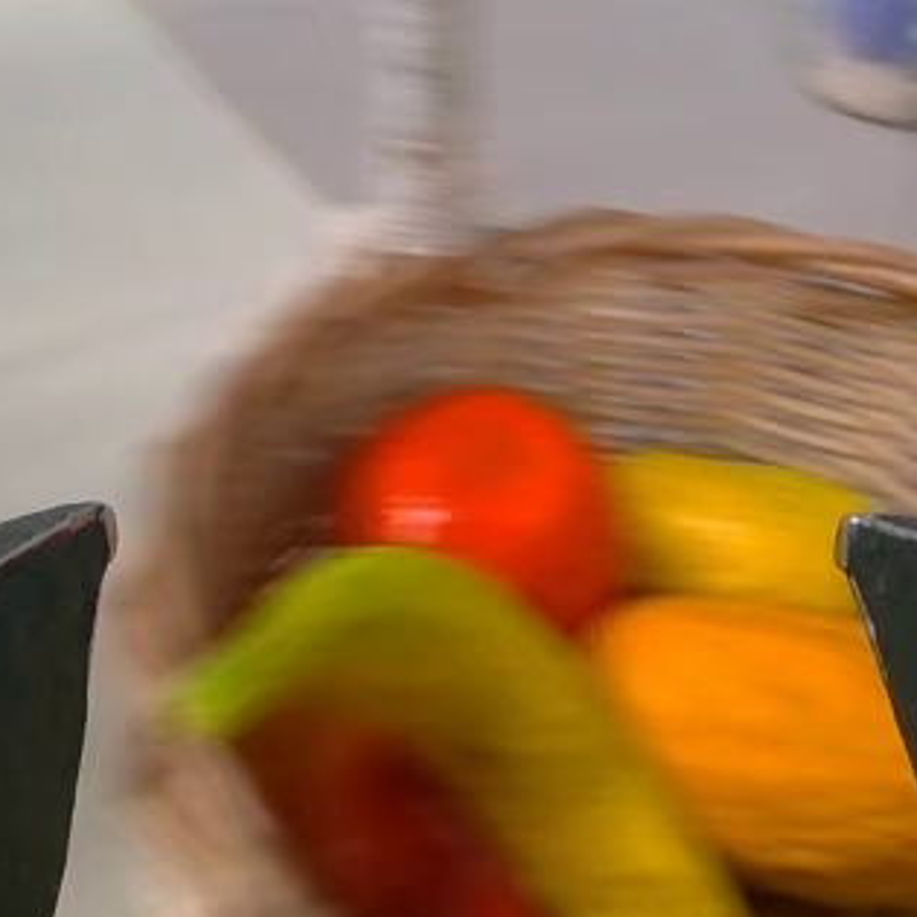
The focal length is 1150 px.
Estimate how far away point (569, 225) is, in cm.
25.9
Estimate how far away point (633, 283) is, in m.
0.267
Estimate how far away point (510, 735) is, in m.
0.196
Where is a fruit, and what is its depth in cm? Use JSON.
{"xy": [484, 478], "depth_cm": 23.5}
